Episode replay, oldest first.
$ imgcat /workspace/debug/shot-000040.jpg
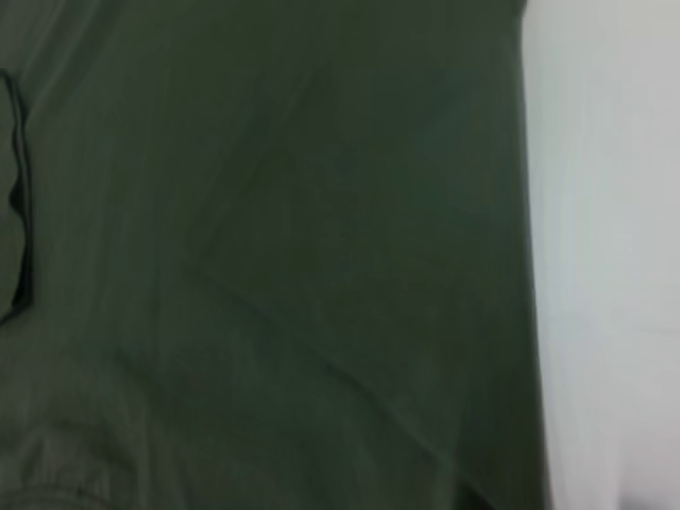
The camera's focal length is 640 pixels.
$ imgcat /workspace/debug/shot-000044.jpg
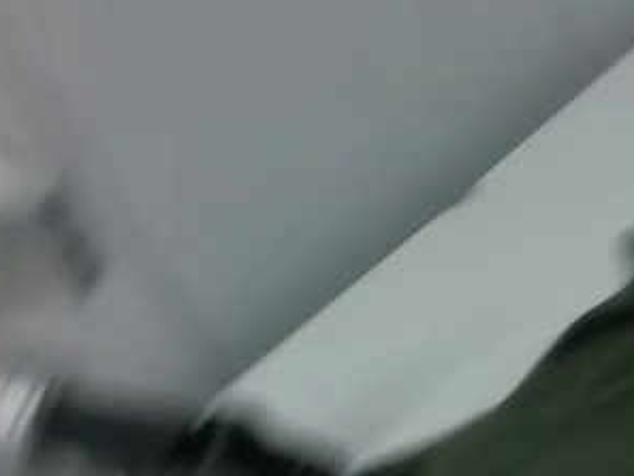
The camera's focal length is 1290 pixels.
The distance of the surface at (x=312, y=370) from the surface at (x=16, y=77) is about 282 millimeters.
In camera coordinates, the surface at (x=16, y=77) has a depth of 903 millimeters.
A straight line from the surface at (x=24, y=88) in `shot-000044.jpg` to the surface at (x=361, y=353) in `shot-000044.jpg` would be 297 millimeters long.
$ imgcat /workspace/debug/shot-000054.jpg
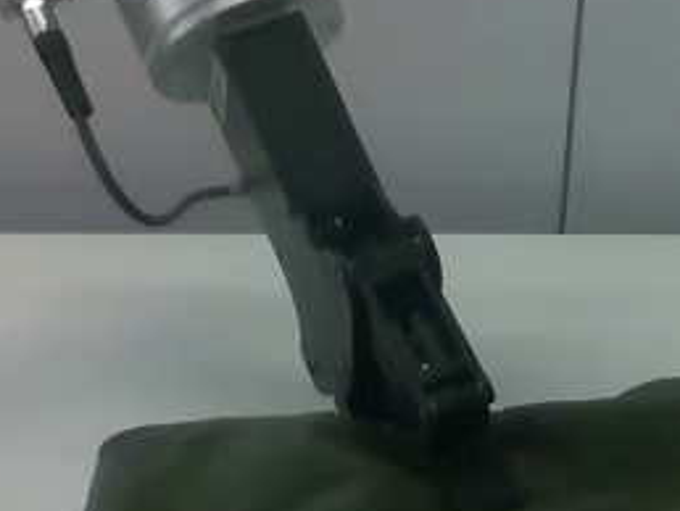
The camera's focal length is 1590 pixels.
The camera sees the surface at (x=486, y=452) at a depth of 487 millimeters.
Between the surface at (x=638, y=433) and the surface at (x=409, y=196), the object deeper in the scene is the surface at (x=409, y=196).
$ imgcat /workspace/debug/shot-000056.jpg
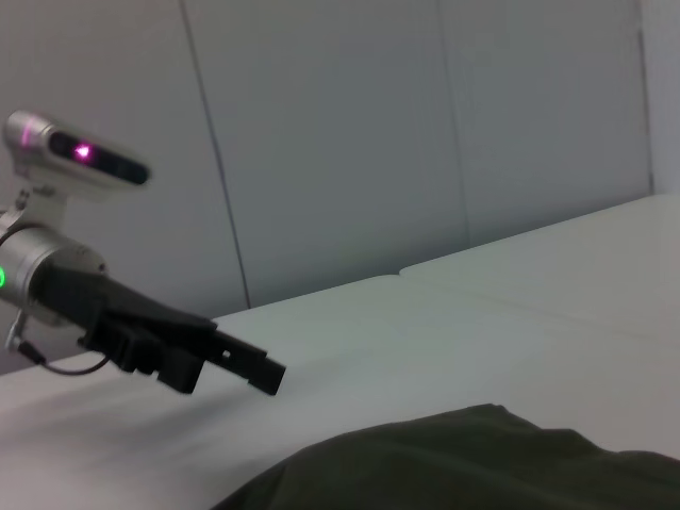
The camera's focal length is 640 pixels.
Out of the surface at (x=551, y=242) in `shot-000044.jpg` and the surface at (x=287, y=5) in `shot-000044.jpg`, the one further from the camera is the surface at (x=287, y=5) in `shot-000044.jpg`.
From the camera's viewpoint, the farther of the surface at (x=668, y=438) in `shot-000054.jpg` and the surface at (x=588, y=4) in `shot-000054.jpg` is the surface at (x=588, y=4) in `shot-000054.jpg`.
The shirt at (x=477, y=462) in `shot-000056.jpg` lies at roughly 400 millimeters from the camera.
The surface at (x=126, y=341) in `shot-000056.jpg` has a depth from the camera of 386 millimeters.
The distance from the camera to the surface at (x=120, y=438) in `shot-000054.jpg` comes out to 503 millimeters.
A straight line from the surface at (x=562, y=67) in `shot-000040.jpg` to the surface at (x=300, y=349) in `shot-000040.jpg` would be 158 millimeters long.
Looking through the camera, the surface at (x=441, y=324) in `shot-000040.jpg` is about 251 millimeters away.
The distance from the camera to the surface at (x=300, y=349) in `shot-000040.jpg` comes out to 285 millimeters.
